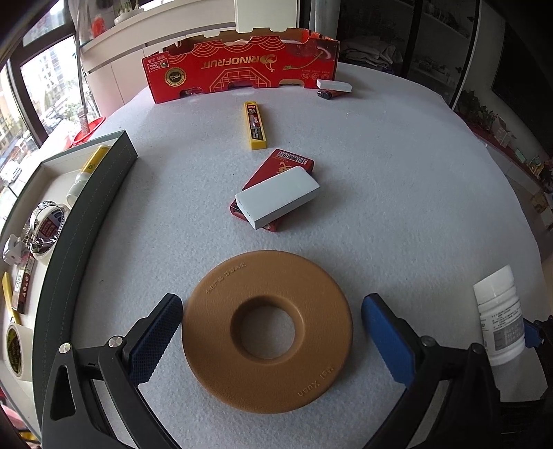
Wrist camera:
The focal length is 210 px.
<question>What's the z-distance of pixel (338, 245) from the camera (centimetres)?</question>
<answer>12.9</answer>
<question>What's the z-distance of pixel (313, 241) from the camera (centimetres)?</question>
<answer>13.1</answer>
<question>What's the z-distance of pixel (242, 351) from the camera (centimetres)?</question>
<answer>8.7</answer>
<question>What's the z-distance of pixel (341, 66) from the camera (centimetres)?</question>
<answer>36.1</answer>
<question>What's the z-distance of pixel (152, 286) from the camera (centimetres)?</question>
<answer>11.5</answer>
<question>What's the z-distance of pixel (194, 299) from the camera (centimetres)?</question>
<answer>9.6</answer>
